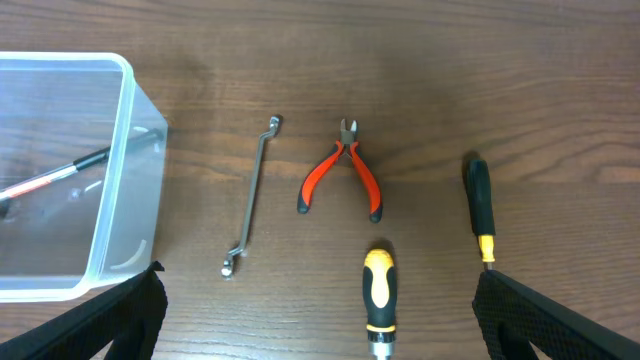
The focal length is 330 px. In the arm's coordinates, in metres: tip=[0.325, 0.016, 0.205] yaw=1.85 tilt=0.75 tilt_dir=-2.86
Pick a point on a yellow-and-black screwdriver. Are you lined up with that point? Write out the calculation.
Yellow-and-black screwdriver: pixel (378, 274)
Spot straight below the gripper: (317, 289)
Error right in the image ≈ 0.051 m
Error up in the image ≈ 0.012 m
Image right, in the arm's axes = (cos(yaw), sin(yaw)) = (cos(1.85), sin(1.85)) = (-0.276, 0.961)
Image up, in the arm's axes = (-sin(yaw), cos(yaw)) = (-0.961, -0.276)
Move = error right × image right + error up × image up = 0.051 × (-0.276, 0.961) + 0.012 × (-0.961, -0.276) = (-0.026, 0.046) m
New position = tip + move = (0.325, 0.016) + (-0.026, 0.046) = (0.299, 0.062) m
Length of the move = √((-0.026)² + 0.046²) = 0.053 m
Lined up (within 0.02 m)? 0.053 ≥ 0.02, so no
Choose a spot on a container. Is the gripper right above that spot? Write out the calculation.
Container: pixel (78, 224)
Spot straight below the gripper: (317, 289)
Error right in the image ≈ -0.233 m
Error up in the image ≈ 0.057 m
Image right, in the arm's axes = (cos(yaw), sin(yaw)) = (cos(1.85), sin(1.85)) = (-0.276, 0.961)
Image up, in the arm's axes = (-sin(yaw), cos(yaw)) = (-0.961, -0.276)
Move = error right × image right + error up × image up = -0.233 × (-0.276, 0.961) + 0.057 × (-0.961, -0.276) = (0.010, -0.240) m
New position = tip + move = (0.325, 0.016) + (0.010, -0.240) = (0.335, -0.224) m
Length of the move = √(0.010² + (-0.240)²) = 0.240 m
Lined up (within 0.02 m)? 0.240 ≥ 0.02, so no
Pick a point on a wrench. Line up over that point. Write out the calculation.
Wrench: pixel (274, 121)
Spot straight below the gripper: (317, 289)
Error right in the image ≈ -0.046 m
Error up in the image ≈ 0.166 m
Image right, in the arm's axes = (cos(yaw), sin(yaw)) = (cos(1.85), sin(1.85)) = (-0.276, 0.961)
Image up, in the arm's axes = (-sin(yaw), cos(yaw)) = (-0.961, -0.276)
Move = error right × image right + error up × image up = -0.046 × (-0.276, 0.961) + 0.166 × (-0.961, -0.276) = (-0.147, -0.090) m
New position = tip + move = (0.325, 0.016) + (-0.147, -0.090) = (0.178, -0.074) m
Length of the move = √((-0.147)² + (-0.090)²) = 0.172 m
Lined up already (within 0.02 m)? 0.172 ≥ 0.02, so no
